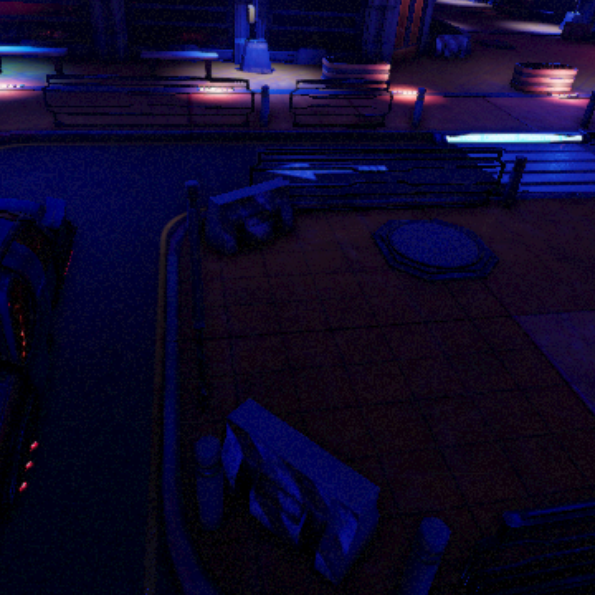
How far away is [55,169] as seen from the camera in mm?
11544

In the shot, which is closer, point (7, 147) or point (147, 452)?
point (147, 452)

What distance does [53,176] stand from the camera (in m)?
11.3

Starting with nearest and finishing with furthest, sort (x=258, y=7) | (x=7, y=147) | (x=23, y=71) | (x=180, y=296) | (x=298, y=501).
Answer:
1. (x=298, y=501)
2. (x=180, y=296)
3. (x=7, y=147)
4. (x=23, y=71)
5. (x=258, y=7)

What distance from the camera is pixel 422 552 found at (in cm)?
396

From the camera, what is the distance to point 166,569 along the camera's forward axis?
4833 mm

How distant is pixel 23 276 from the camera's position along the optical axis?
5723 millimetres

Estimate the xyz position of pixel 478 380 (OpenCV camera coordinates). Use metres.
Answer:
(2.29, 1.04, 6.72)

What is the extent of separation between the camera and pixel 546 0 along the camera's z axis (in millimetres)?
36684

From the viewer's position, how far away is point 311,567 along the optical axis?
4.72 m

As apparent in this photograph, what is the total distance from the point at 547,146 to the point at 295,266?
33.8 feet

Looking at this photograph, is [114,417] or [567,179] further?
[567,179]

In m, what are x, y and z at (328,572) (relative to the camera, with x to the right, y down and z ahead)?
(0.26, 2.33, 4.59)

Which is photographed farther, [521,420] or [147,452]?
[521,420]

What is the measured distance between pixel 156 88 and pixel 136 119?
3.06 m

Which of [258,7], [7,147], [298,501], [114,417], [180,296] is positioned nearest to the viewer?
[298,501]

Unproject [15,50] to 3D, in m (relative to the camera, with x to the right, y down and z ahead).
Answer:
(-8.79, -7.73, 16.27)

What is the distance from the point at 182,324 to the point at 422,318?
342cm

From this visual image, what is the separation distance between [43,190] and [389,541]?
9370mm

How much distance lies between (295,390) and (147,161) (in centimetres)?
803

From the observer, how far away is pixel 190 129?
13.6m

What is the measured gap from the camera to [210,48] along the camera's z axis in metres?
19.7

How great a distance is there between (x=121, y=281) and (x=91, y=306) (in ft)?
2.31
